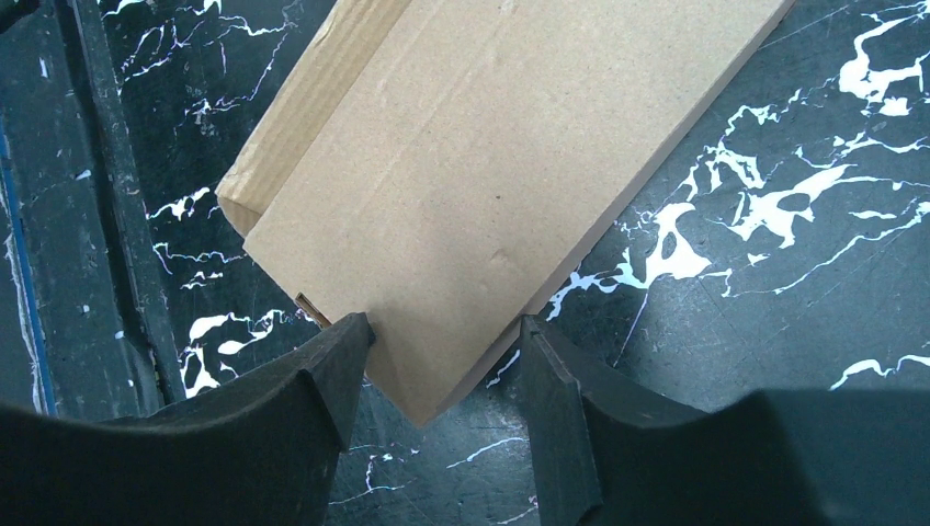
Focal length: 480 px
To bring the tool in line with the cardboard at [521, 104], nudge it right.
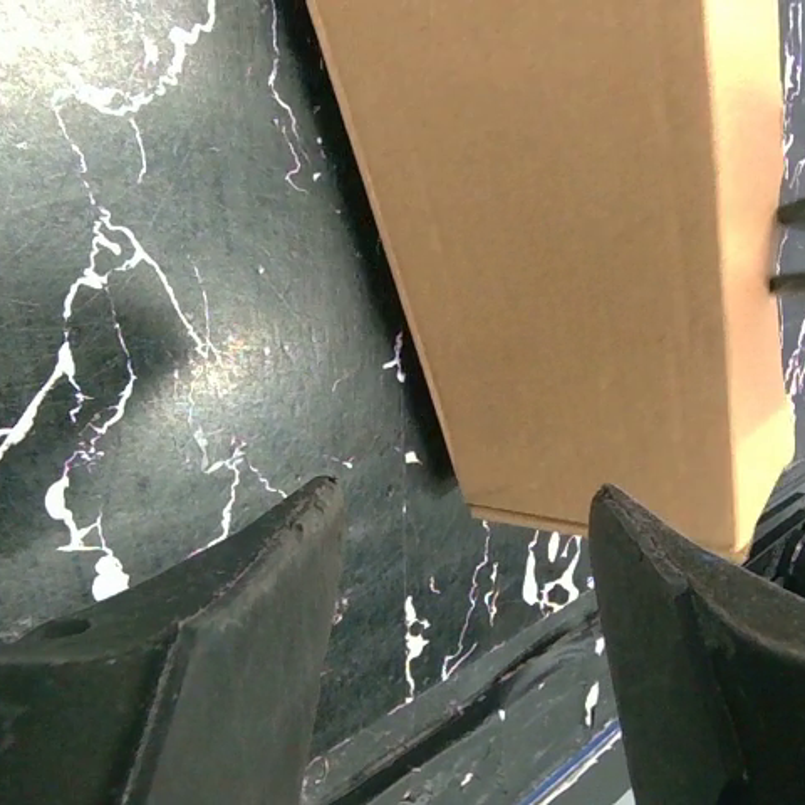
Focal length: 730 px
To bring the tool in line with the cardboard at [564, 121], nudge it right.
